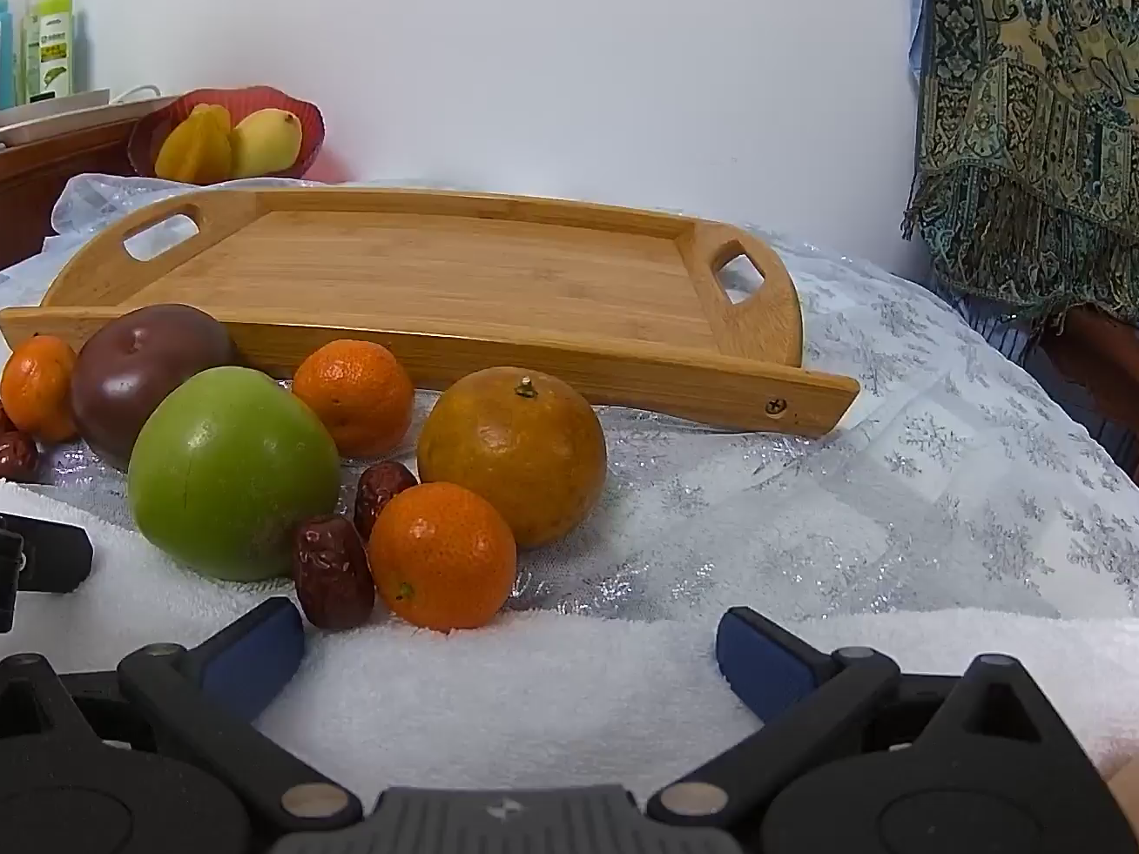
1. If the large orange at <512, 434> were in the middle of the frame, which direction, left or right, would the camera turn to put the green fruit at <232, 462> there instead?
left
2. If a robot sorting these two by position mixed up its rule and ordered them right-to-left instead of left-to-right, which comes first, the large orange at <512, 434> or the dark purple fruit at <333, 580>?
the large orange
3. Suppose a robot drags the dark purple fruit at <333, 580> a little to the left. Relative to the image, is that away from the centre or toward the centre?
away from the centre
